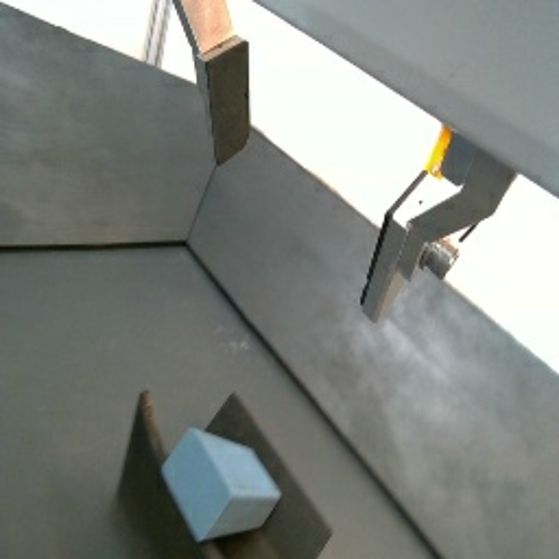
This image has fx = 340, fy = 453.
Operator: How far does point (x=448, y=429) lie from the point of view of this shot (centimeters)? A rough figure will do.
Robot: The depth is 37cm.
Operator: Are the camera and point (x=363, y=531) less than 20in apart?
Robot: Yes.
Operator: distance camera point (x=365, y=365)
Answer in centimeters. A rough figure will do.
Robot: 41cm.
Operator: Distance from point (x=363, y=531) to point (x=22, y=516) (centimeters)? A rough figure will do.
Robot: 27cm
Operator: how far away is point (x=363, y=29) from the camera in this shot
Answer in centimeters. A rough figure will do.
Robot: Around 8cm.
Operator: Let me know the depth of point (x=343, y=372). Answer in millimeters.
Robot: 409mm, roughly.
